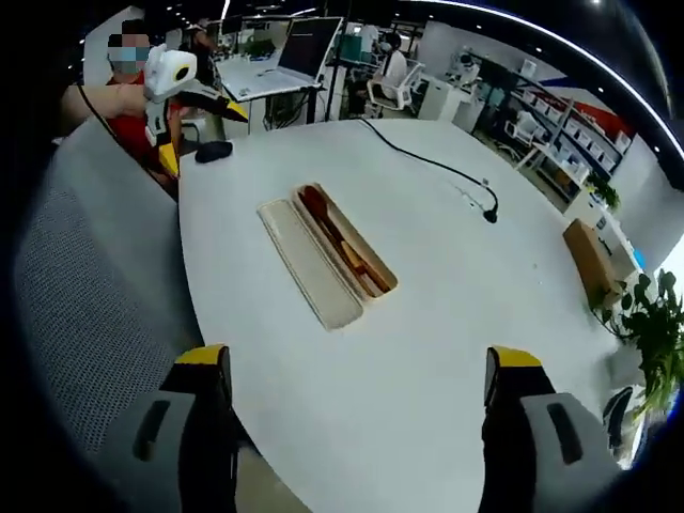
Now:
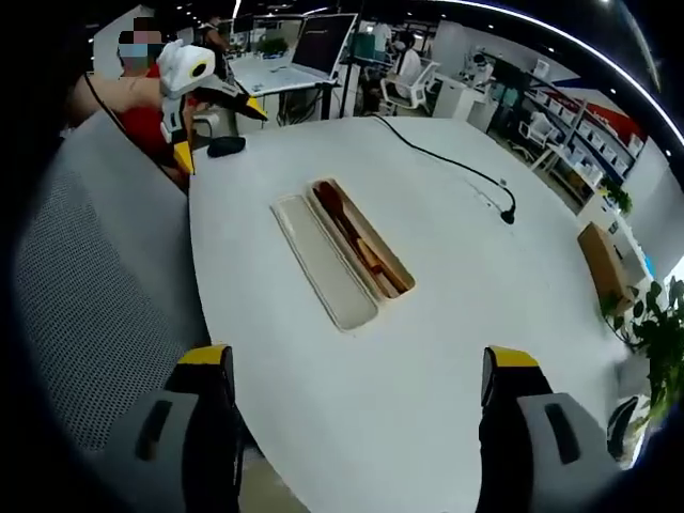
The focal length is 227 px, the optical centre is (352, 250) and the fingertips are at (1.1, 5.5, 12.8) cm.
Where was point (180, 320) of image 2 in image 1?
[172, 324]
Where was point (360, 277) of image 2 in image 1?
[345, 278]
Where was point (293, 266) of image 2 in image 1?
[280, 269]
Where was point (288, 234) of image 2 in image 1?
[274, 238]
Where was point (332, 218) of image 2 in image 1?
[317, 221]
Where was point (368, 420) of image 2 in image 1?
[358, 416]
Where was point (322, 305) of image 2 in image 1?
[309, 306]
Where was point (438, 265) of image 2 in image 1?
[421, 265]
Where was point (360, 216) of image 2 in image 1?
[344, 219]
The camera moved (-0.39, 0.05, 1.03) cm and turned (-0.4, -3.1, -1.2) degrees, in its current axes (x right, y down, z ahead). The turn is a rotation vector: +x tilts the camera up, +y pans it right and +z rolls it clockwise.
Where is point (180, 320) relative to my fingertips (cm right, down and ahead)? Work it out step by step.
Match in image 1: (172, 324)
Lens distortion: too large to triangulate
Depth ≈ 21.5 cm
Right of the camera ≈ -22.0 cm
Down from the camera ≈ 8.8 cm
Offset = (right, down, depth) - fingertips = (-22.0, 8.8, 21.5) - (1.1, 5.5, 12.8) = (-23.1, 3.3, 8.7) cm
Between the fingers? no
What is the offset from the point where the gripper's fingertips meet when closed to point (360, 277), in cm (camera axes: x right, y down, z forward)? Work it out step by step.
Match in image 1: (345, 278)
Lens distortion: small
Without the rotation = (345, 278) rotated by (0.4, 3.1, 1.2) degrees = (357, 276)
Shift in x = 357 - 360 = -3 px, too small to triangulate
Depth ≈ 30.0 cm
Right of the camera = (x - centre x) × depth / focal length = (360 - 352) × 30.0 / 227 = 1.1 cm
Down from the camera = (y - centre y) × depth / focal length = (277 - 250) × 30.0 / 227 = 3.6 cm
Offset = (right, down, depth) - fingertips = (1.1, 3.6, 30.0) - (1.1, 5.5, 12.8) = (0.0, -1.9, 17.2) cm
Between the fingers? no
